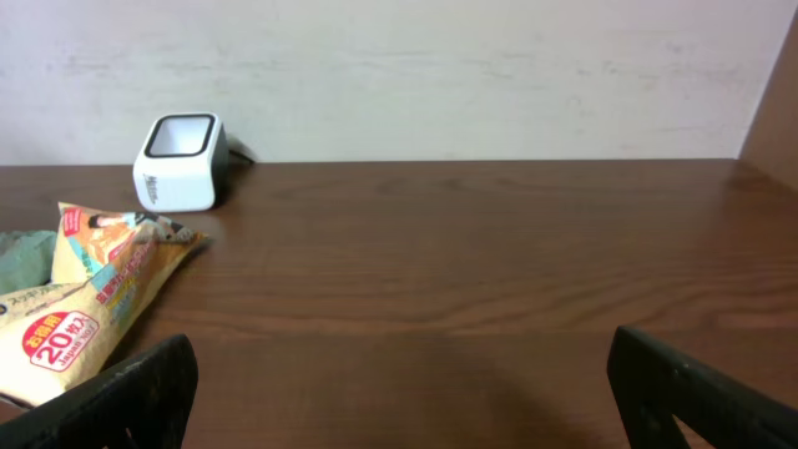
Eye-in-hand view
Question: Could you tell me how far to the left or right the large yellow snack bag at pixel <59, 342> is from the fingers?
Answer: Left 0.214 m.

Question: Along the gripper's pointing direction, how far is the fingertip plane from the large yellow snack bag at pixel <59, 342>?
Answer: 0.126 m.

